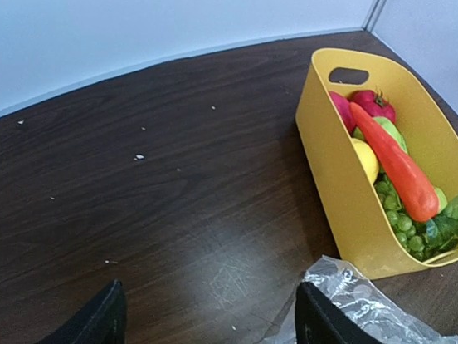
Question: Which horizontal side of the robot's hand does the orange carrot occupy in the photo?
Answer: Right

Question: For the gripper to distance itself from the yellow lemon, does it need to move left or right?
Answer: Left

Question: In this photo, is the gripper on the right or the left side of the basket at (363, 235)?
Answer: Left

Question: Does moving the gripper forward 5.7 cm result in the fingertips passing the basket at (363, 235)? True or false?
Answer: False

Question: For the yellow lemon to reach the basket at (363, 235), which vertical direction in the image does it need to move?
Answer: Down

